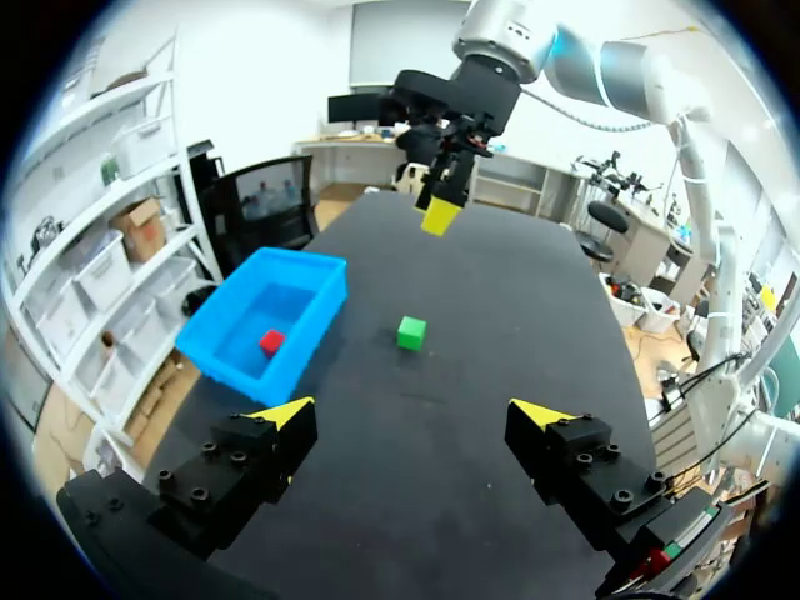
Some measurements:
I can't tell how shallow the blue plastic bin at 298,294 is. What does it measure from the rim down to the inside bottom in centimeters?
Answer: 7 cm
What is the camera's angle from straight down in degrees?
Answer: 49 deg
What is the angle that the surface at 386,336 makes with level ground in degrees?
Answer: 0 deg
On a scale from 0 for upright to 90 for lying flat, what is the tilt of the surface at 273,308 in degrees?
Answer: 88 deg
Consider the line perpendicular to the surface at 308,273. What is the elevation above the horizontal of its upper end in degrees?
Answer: 0 deg
